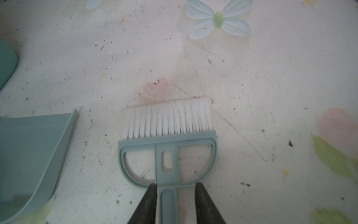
Query: Are my finger tips less than 9 centimetres off from the brush near (166, 144)? Write 1 for yes and 0 for no.
Result: 1
